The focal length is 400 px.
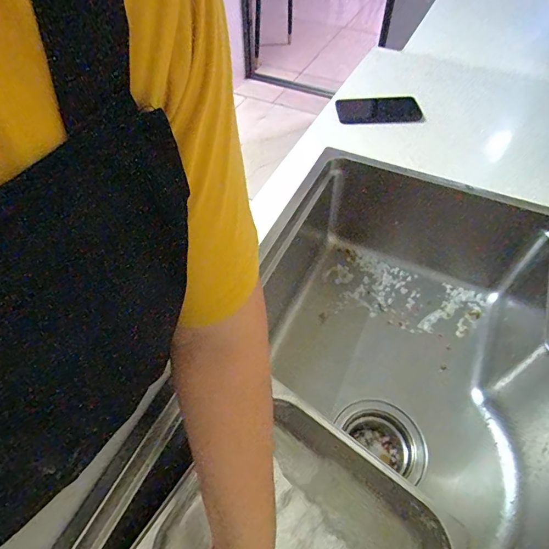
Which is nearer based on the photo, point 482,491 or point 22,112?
point 22,112

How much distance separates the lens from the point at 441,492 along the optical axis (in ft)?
1.887

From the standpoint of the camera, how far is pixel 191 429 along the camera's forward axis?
1.129 feet

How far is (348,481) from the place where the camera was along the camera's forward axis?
0.529 m

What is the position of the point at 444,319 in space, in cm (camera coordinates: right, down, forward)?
(31.0, 8.3, 73.6)

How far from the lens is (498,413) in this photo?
2.033 ft

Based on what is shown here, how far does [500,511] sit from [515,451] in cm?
8.9

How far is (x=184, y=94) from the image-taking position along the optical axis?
0.187 meters

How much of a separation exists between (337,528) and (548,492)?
26.4cm

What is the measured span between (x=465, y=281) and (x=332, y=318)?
10.58 inches

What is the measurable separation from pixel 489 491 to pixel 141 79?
0.635 meters

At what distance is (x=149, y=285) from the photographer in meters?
0.237

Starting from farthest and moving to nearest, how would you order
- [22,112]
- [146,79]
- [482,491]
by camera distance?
[482,491] → [146,79] → [22,112]

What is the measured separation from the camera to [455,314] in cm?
74.2

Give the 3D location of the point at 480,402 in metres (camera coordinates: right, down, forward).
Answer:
(0.331, 0.205, 0.647)

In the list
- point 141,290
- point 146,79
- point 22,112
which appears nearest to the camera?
point 22,112

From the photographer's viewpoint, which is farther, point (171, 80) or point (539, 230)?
point (539, 230)

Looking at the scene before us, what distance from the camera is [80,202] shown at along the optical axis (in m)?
0.209

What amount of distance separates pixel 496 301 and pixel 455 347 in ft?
0.405

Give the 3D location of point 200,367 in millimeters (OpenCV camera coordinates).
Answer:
(-58, 73, 317)

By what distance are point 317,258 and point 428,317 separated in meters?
0.234

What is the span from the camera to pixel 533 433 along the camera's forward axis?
1.791 ft

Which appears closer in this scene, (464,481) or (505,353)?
(464,481)
